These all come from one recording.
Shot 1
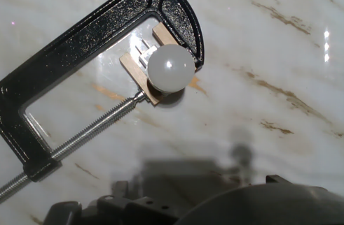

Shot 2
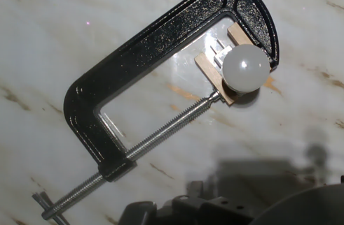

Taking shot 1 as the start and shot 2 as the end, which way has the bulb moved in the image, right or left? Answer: right
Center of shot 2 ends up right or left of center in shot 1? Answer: left
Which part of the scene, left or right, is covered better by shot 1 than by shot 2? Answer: right
